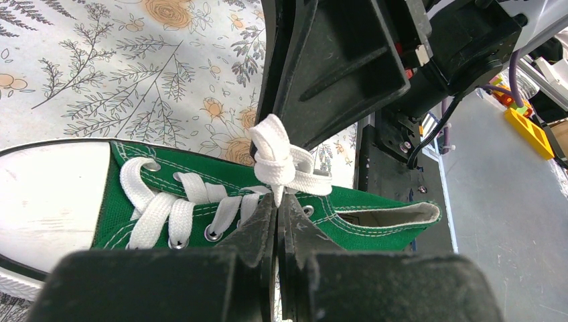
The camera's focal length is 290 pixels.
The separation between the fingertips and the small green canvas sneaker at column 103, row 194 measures 8.5 cm.
